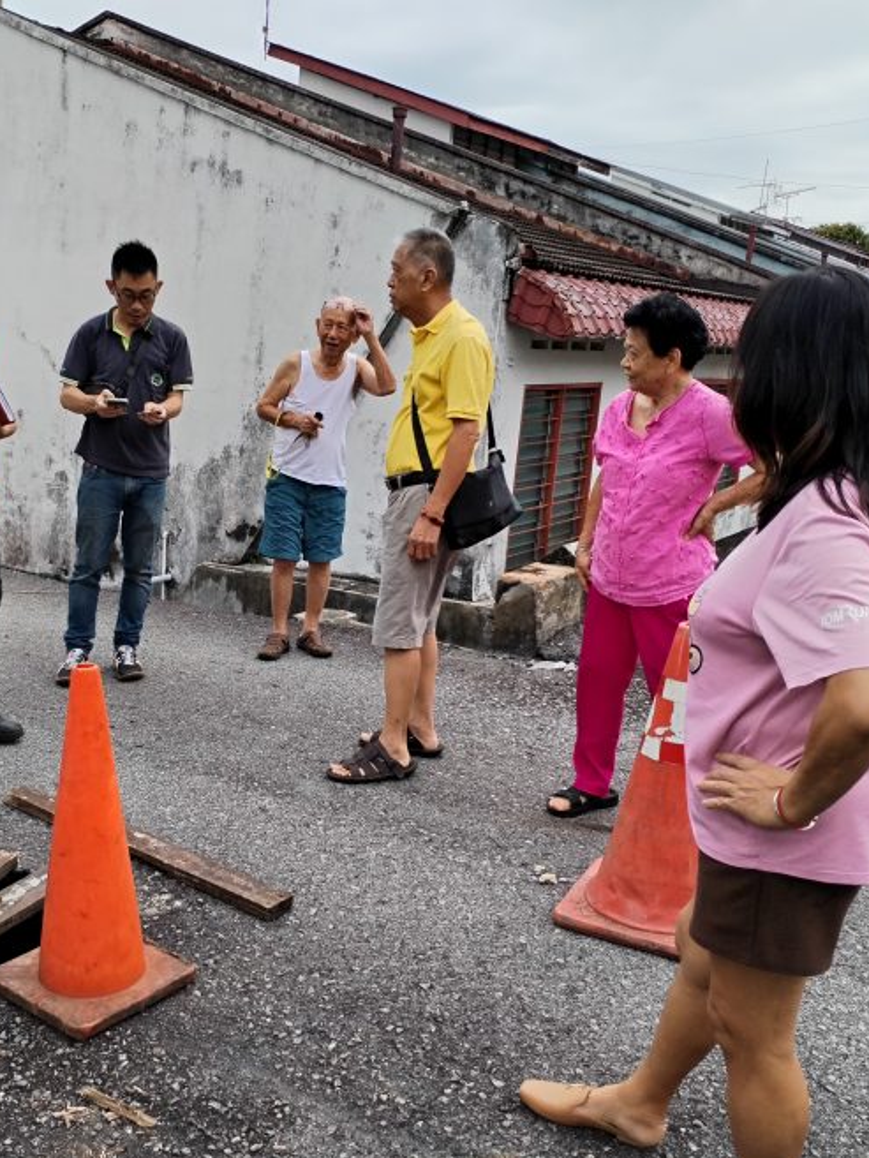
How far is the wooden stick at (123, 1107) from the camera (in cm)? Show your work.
Opposite edges: (80, 1091), (156, 1125)
Actual span ≈ 18.9 cm
Span in pixels = √((156 - 80)² + (1125 - 1091)²) = 83 px
Focal length ≈ 1090 px
Distance = focal length · actual span / span in pixels = 1090 · 18.9 / 83 = 248.2 cm
